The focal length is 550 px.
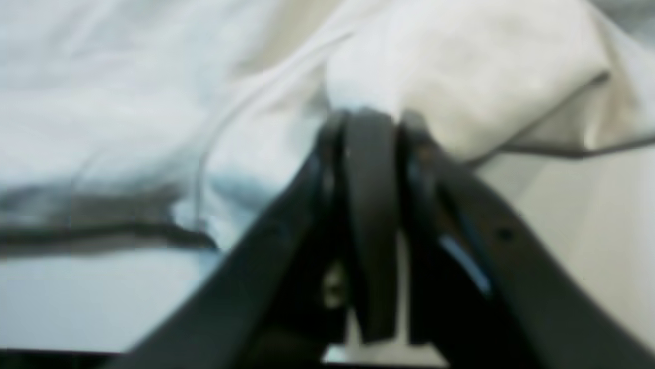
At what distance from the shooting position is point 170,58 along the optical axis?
0.865ft

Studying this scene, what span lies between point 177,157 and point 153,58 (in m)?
0.057

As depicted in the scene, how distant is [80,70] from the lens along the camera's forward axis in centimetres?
28.2

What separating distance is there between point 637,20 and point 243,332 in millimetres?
165

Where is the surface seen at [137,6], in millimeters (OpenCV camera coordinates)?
(-88, -84, 274)

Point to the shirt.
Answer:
(470, 52)

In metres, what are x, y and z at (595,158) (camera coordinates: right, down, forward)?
(0.094, -0.009, 0.183)

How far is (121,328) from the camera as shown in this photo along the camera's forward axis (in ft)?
0.818

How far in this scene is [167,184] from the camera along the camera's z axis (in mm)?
243

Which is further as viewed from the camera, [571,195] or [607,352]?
[571,195]

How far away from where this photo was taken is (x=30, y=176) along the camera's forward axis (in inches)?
10.52

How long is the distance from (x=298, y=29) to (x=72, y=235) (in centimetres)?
14.1

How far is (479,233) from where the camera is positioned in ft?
0.267

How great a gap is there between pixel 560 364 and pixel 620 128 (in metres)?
0.140

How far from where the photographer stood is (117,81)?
10.73 inches

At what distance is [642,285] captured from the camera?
17.3cm
